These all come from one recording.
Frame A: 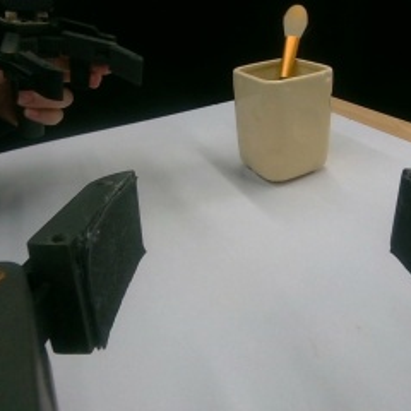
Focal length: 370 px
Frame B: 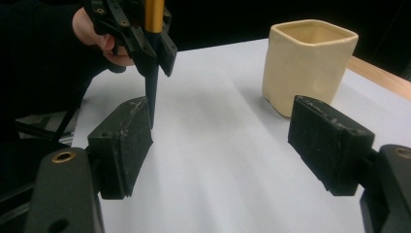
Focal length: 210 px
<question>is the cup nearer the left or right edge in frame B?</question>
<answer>right</answer>
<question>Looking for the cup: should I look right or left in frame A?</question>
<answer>right</answer>
